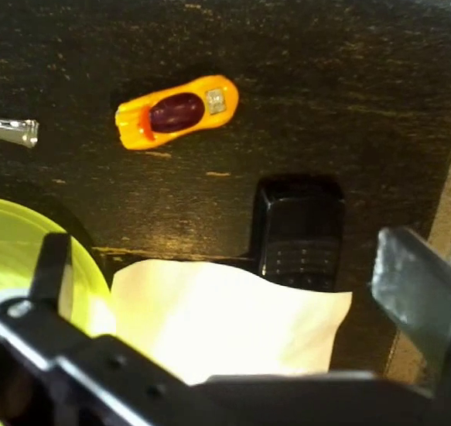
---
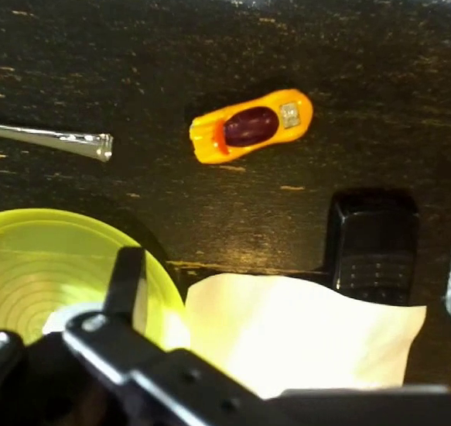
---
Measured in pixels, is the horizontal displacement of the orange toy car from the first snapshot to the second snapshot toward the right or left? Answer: right
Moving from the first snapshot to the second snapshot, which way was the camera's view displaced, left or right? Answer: left
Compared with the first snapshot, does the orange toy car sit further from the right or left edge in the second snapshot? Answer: left
